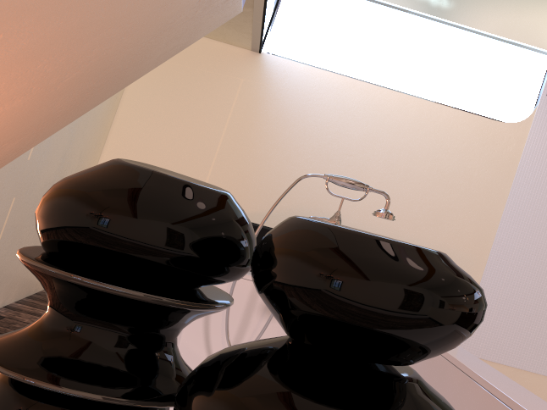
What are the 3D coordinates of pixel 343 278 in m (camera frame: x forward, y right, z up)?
(0.33, 0.03, -0.03)

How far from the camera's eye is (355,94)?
527 centimetres

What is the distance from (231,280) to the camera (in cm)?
41

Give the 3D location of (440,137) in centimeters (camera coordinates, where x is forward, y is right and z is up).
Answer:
(529, 119, 48)

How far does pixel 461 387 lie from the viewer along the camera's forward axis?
1558 millimetres

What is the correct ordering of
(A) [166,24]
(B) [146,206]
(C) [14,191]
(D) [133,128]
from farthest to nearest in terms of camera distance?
(D) [133,128] > (C) [14,191] > (A) [166,24] > (B) [146,206]

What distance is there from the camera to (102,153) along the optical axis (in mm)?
5195

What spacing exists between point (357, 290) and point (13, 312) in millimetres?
4000

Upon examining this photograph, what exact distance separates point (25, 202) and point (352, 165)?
232 cm

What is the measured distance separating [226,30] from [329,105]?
35.8 inches

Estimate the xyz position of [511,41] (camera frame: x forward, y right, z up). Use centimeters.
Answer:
(536, 173, 119)

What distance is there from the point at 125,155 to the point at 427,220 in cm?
215

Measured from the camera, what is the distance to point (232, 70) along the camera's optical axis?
5.25m

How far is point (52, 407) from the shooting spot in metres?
0.39

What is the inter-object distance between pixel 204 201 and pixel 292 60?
5.00 meters

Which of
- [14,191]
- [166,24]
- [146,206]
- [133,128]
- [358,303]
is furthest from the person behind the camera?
[133,128]

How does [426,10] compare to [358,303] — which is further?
[426,10]

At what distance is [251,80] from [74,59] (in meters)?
3.18

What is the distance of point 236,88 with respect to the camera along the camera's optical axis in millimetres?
5243

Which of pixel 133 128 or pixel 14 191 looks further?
pixel 133 128

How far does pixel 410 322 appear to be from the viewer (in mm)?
324

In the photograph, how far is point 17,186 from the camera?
11.8ft

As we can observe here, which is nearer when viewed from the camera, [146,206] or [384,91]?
[146,206]
